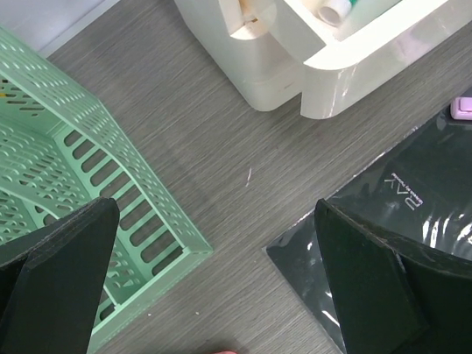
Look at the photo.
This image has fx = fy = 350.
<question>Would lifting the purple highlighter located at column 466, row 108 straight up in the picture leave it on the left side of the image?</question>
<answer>No</answer>
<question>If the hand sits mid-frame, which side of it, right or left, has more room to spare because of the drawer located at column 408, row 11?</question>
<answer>Left</answer>
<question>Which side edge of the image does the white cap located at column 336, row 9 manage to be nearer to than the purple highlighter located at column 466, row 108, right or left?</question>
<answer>Left</answer>
